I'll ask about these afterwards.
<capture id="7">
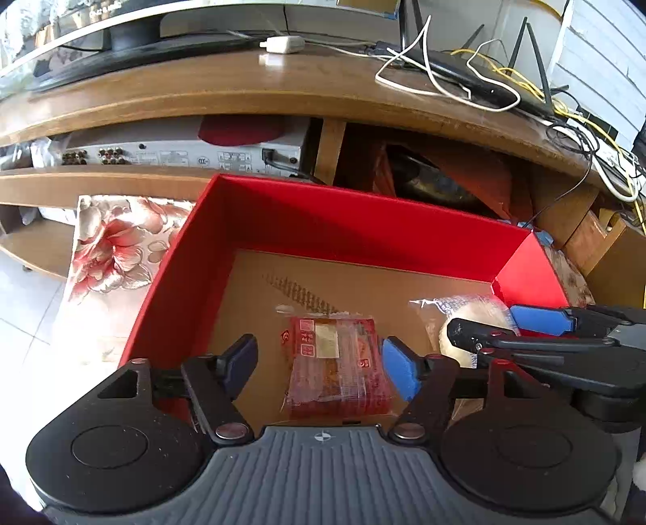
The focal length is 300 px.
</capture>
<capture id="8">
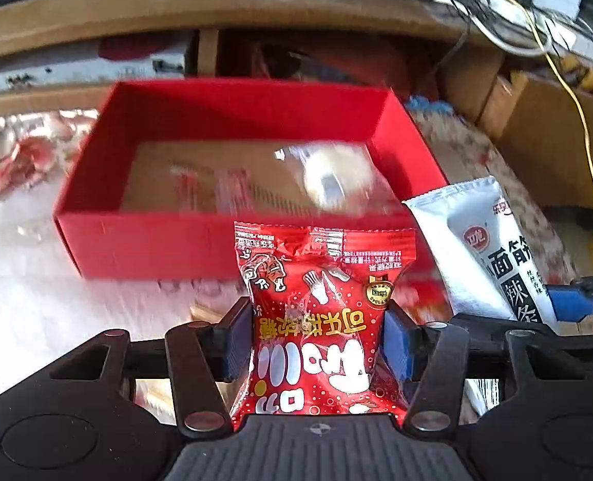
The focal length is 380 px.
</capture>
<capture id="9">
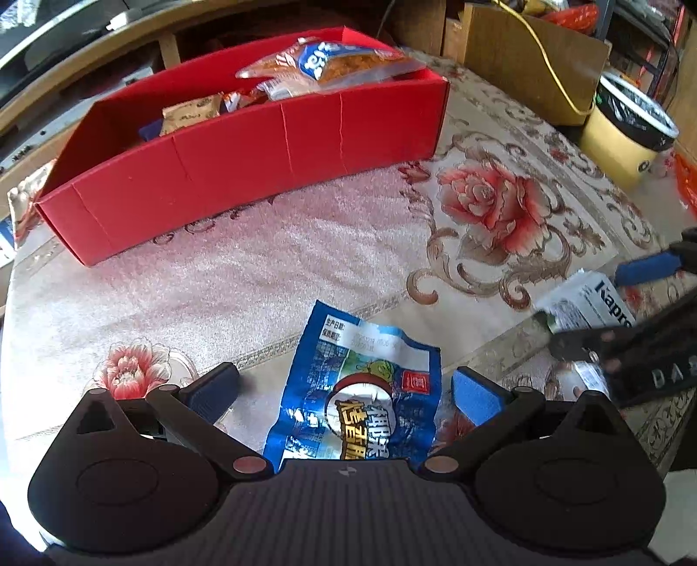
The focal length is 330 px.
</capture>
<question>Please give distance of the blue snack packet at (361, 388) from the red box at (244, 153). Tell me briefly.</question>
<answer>~145 mm</answer>
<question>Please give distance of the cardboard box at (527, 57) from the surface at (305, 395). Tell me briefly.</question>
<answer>Straight line: 602 mm.</answer>
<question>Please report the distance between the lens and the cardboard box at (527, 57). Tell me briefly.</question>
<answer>Close to 381 mm.</answer>
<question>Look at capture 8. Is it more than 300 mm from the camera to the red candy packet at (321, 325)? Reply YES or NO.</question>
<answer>NO</answer>
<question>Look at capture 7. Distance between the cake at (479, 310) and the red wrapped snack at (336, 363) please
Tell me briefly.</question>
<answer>My estimate is 108 mm.</answer>
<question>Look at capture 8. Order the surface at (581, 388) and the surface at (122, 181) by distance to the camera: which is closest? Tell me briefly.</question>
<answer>The surface at (581, 388) is in front.</answer>
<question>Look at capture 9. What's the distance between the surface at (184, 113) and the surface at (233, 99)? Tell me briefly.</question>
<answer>Best guess: 78 mm.</answer>
